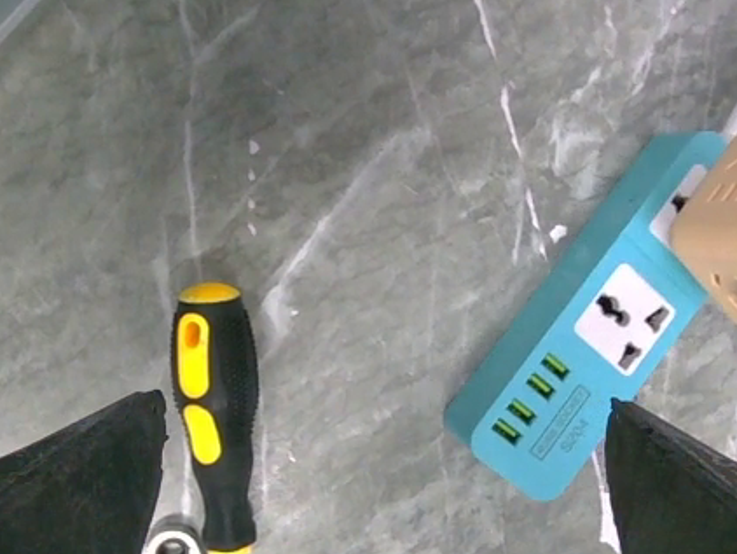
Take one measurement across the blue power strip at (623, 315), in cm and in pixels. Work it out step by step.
Physical size ≈ 5.6 cm
Edge pixels: (557, 265), (668, 349)
Size in the image = √((668 - 557)² + (349 - 265)²) = 139 px
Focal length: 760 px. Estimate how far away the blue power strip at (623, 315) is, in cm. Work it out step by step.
Depth = focal length · physical size / size in the image = 760 · 5.6 / 139 = 30.6 cm
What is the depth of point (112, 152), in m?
0.265
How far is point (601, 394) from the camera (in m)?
0.299
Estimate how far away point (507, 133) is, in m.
0.304
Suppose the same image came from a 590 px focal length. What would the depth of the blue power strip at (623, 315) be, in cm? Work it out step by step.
Depth = focal length · physical size / size in the image = 590 · 5.6 / 139 = 23.8 cm
